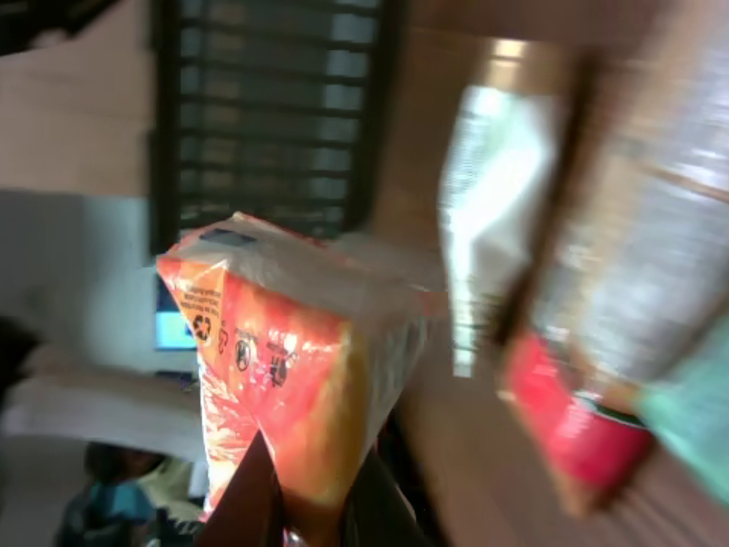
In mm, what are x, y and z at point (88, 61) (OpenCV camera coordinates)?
(-451, -347, 764)

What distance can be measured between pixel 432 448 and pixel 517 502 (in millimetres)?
121

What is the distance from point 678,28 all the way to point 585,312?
0.118 metres

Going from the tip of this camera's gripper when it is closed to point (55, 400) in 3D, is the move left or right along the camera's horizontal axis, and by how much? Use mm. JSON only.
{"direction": "left", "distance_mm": 245}

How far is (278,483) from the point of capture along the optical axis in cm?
7.1

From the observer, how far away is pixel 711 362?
0.574 feet

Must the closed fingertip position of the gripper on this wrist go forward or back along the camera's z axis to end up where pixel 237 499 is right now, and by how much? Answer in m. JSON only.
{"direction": "back", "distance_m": 0.031}

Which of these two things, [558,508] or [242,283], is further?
[558,508]

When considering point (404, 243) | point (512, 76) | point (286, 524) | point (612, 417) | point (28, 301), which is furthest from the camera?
point (28, 301)

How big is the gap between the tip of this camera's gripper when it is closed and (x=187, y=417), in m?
0.373

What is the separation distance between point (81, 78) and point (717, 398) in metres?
0.911

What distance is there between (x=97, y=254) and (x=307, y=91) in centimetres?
319.3

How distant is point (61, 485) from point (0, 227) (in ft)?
6.037

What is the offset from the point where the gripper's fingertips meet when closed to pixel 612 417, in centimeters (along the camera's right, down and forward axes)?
(11.7, 2.9, 13.2)

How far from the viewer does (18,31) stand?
27.7cm

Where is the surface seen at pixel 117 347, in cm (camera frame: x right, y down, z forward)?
(-177.5, 53.1, 339.8)

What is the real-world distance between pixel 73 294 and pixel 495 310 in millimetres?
3590

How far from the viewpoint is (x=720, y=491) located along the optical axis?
0.170 m

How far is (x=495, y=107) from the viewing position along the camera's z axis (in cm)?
28.3

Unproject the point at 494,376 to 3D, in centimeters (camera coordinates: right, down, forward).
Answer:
(9.1, 7.3, 35.8)

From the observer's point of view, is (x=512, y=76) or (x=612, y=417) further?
(x=512, y=76)

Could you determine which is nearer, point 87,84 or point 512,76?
point 512,76

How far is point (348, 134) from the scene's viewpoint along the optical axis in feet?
1.929

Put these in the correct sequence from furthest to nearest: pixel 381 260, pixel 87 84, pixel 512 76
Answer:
pixel 87 84
pixel 381 260
pixel 512 76

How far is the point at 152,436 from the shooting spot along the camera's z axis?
16.32 inches

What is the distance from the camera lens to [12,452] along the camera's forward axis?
3.287 metres

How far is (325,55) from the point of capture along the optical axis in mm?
539
